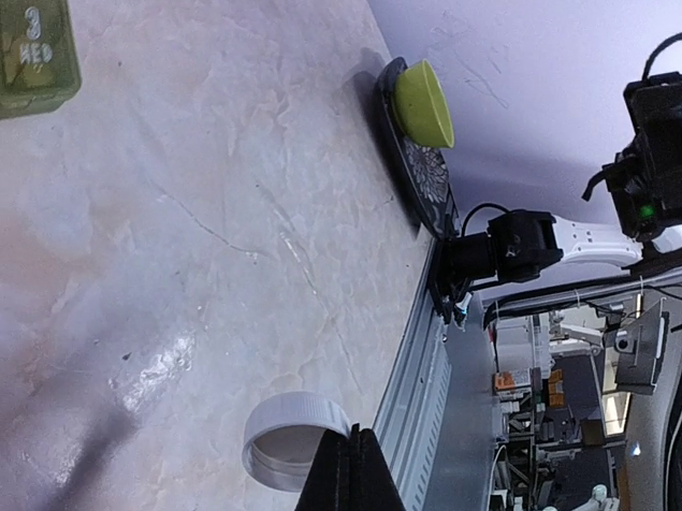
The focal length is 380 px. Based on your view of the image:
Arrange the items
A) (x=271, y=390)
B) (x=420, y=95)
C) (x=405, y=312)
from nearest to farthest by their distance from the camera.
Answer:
(x=271, y=390)
(x=405, y=312)
(x=420, y=95)

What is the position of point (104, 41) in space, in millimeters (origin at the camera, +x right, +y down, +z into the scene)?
(-94, -85, 114)

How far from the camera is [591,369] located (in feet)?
10.809

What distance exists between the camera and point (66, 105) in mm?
100

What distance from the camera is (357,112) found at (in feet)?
1.112

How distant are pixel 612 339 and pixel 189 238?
95.3 cm

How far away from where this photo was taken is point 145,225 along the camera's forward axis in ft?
0.415

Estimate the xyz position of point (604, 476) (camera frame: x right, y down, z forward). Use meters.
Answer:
(2.346, 1.969, 2.406)

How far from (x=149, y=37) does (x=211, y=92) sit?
0.043m

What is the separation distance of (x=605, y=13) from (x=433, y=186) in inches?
17.26

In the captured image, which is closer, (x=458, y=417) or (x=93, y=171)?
(x=93, y=171)

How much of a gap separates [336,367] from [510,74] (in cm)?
56.6

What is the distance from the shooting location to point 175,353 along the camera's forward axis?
12.8 centimetres

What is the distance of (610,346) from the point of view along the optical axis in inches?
29.78

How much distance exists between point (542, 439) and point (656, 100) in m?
3.845

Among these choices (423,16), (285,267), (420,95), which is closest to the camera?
(285,267)

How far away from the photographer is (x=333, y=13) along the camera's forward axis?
344 mm

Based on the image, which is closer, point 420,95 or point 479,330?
point 420,95

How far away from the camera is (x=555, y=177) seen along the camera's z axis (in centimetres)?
60.4

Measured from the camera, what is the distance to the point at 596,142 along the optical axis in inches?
21.45

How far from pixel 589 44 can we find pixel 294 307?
24.82 inches

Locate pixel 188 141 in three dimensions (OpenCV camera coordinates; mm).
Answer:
(-67, -50, 152)

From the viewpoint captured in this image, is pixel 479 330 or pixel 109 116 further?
pixel 479 330
